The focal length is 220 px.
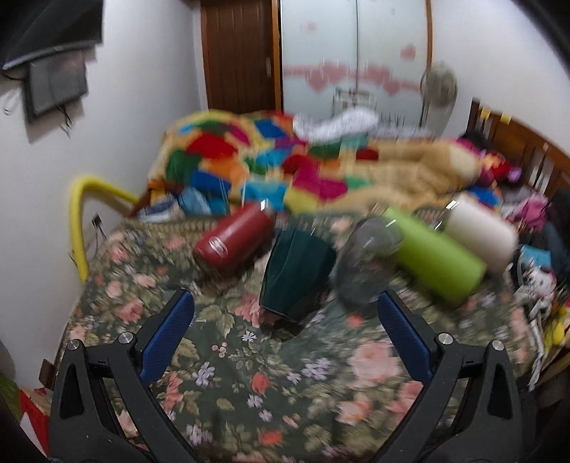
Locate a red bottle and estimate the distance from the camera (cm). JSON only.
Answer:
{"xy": [233, 242], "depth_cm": 26.3}

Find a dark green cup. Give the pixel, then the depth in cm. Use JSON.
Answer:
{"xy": [296, 272], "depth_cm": 21.1}

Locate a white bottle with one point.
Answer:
[479, 230]

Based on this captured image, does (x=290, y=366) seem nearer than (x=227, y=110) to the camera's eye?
Yes

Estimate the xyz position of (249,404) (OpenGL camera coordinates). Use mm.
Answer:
(-36, -171, -163)

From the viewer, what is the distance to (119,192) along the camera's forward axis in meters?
1.045

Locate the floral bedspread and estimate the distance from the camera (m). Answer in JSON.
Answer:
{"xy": [285, 374], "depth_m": 0.187}

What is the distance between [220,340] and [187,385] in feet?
0.223

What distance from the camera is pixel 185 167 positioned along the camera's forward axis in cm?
61.0

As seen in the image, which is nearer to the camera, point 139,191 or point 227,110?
point 139,191

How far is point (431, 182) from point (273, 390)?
686 mm

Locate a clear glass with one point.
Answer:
(367, 258)

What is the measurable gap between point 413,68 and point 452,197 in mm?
1901

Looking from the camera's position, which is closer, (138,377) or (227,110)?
(138,377)

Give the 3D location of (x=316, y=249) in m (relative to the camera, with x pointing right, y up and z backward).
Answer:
(0.031, -0.020, -0.222)

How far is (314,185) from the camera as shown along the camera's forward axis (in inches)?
22.08

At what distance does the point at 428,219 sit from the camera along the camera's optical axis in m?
0.442

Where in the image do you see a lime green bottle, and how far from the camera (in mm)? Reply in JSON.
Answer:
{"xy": [436, 256], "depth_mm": 219}

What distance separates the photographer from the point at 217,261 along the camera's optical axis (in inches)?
9.59

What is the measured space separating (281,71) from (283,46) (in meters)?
0.265

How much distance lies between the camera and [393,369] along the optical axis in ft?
0.580

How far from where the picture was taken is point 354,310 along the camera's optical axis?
0.236 m

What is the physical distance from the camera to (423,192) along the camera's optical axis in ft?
1.818
